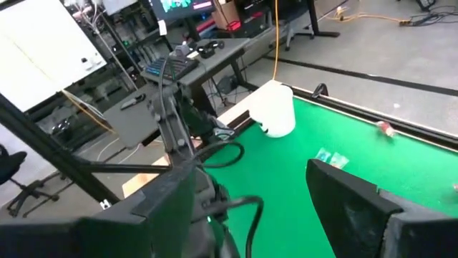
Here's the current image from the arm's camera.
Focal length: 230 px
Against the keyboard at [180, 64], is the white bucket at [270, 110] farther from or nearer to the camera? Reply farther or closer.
Closer
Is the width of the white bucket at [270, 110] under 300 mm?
Yes
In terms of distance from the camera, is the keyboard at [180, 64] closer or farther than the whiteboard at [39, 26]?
Closer
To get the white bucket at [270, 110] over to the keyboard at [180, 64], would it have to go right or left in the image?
Left
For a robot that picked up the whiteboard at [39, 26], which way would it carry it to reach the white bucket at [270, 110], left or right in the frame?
Right
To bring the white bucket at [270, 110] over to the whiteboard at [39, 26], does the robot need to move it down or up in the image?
Up
